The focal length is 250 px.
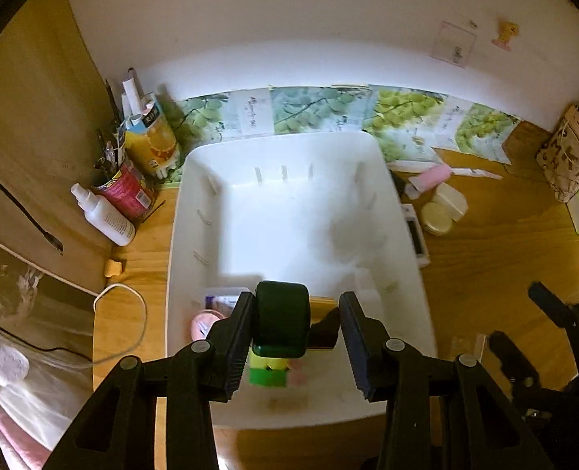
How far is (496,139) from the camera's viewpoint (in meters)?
0.38

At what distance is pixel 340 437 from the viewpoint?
0.695 ft

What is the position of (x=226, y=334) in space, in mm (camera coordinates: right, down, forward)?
(-23, 36, 83)

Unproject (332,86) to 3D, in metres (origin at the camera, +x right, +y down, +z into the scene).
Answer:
(0.064, -0.224, 0.325)

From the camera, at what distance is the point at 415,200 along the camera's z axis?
343mm

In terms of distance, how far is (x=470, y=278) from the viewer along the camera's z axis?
285 mm

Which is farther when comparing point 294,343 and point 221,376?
point 294,343

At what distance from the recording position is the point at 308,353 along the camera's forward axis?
0.26m

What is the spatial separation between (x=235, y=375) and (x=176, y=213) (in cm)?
21.6

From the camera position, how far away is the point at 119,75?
10.33 inches

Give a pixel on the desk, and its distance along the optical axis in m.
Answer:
(498, 256), 0.295 m

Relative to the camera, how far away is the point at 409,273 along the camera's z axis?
22.1 centimetres

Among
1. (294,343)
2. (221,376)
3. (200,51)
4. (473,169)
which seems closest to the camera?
(221,376)

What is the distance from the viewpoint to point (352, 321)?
0.302ft

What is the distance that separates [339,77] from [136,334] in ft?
1.54

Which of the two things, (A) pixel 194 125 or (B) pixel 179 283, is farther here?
(A) pixel 194 125

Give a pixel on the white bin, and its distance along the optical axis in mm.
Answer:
[391,247], 266 mm

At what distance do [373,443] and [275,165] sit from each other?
384 mm

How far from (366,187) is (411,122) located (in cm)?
19.4
